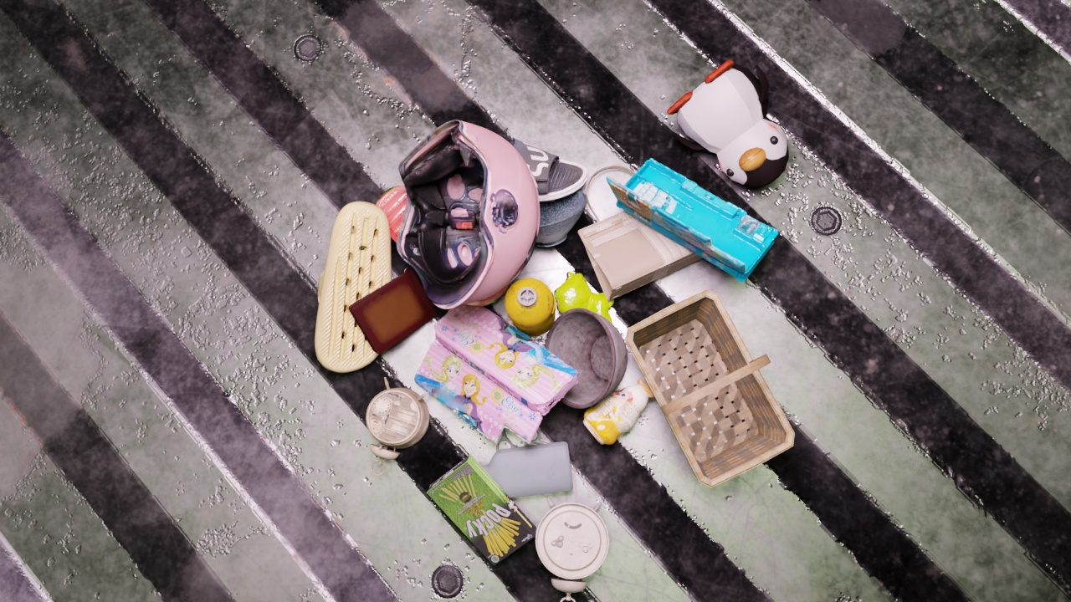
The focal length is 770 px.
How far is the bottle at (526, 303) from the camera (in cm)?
111.7
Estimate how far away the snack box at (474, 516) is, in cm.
111.2
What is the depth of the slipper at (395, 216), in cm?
119.3
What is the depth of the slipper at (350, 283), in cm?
117.9
